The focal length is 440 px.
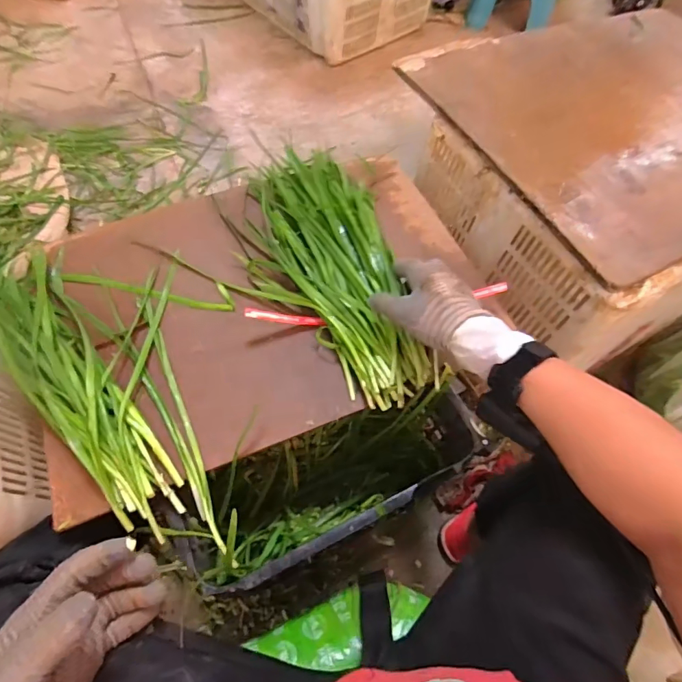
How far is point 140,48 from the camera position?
1275mm

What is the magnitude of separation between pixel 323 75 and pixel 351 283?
3.377ft

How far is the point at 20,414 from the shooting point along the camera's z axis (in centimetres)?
50.3

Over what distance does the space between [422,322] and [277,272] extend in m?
0.227

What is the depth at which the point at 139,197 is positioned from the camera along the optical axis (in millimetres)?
1004

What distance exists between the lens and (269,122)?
112.7 cm

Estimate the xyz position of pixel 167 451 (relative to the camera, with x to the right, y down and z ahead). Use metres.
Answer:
(-0.177, 0.112, 0.447)

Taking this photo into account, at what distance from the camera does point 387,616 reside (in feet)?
1.388

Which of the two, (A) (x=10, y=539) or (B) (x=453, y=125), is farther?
(B) (x=453, y=125)

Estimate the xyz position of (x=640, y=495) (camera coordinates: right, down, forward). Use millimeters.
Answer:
(205, 106, 300)

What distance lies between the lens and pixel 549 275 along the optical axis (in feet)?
1.855

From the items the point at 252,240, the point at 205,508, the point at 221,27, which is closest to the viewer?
the point at 205,508

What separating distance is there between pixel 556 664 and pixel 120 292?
1.870 ft

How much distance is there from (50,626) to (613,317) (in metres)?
0.605

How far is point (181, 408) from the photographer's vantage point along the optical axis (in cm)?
47.6

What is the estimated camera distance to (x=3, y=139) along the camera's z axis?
1.062 m

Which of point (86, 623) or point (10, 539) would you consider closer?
point (86, 623)

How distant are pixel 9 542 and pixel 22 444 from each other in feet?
0.331

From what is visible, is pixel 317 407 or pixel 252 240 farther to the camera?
pixel 252 240

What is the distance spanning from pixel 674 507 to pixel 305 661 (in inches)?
13.77

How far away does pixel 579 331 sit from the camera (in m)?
0.559

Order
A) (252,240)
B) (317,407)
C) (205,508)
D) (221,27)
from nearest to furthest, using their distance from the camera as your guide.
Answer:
(205,508)
(317,407)
(252,240)
(221,27)

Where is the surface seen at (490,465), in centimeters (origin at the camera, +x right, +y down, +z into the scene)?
(24.9, 20.7, 72.8)
